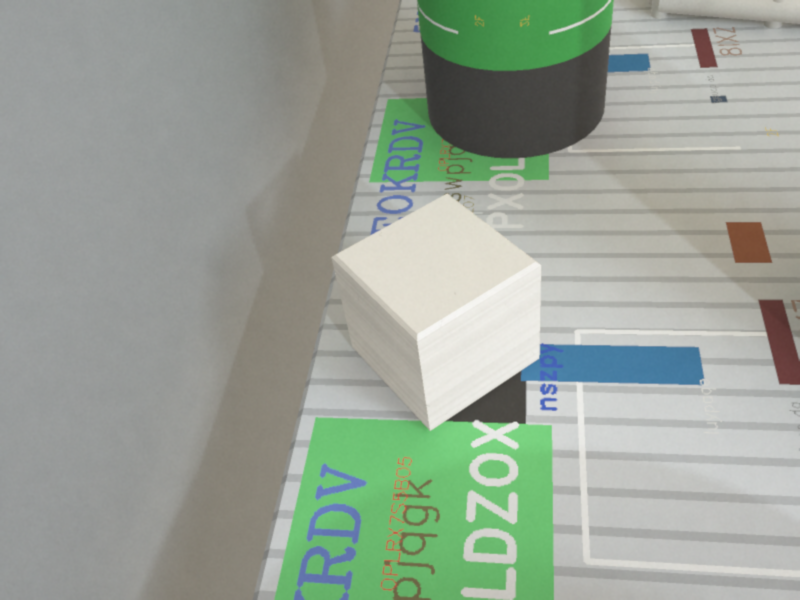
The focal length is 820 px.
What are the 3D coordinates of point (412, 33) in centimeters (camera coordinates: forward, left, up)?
(40.9, -0.6, 13.4)

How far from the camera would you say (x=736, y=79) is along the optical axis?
350 mm

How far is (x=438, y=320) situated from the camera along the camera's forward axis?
0.215 meters

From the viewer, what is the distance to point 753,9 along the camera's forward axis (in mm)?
371

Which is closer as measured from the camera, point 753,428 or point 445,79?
point 753,428

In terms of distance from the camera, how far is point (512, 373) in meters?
0.251

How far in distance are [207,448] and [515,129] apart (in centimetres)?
16.8

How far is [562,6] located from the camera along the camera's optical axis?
0.935 ft

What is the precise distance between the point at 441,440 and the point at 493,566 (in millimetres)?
42

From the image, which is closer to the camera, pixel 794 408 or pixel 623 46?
pixel 794 408

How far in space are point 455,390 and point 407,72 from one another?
19.9 centimetres

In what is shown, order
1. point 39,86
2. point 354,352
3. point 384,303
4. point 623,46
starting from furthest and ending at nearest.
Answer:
point 623,46
point 354,352
point 384,303
point 39,86

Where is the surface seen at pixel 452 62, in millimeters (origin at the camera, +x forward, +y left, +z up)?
(310, -20, 90)

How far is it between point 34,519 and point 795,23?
0.365 metres

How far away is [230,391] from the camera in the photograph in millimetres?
319

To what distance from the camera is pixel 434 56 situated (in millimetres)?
317

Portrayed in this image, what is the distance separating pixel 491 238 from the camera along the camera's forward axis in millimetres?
235
